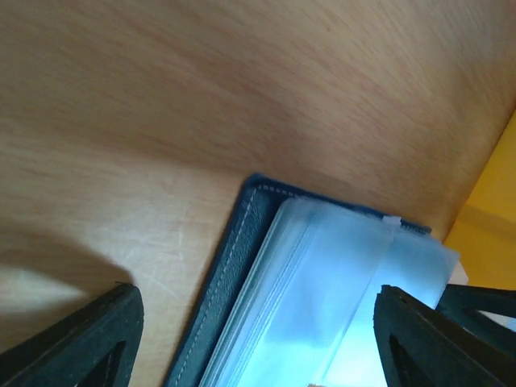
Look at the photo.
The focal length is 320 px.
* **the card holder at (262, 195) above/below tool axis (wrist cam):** 0.9 inches up
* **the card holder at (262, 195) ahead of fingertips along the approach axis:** 1.1 inches
